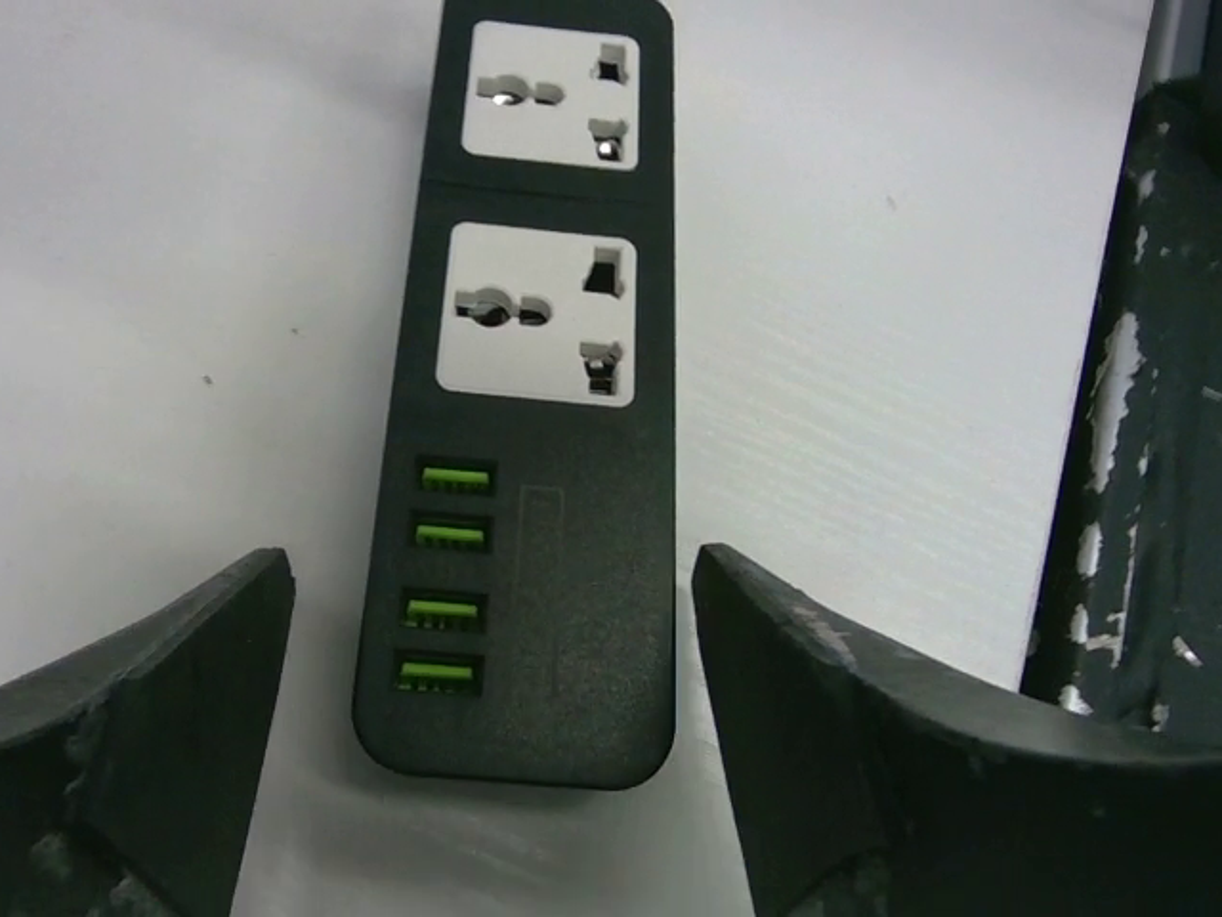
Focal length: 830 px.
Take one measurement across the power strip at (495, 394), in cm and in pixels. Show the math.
Real size ~ 4.8 cm
Opposite edges: (392, 394), (673, 394)
Size in the image = 673 - 392 = 281 px
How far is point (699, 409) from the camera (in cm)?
17.5
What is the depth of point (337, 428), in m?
0.167
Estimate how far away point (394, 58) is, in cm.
20.1
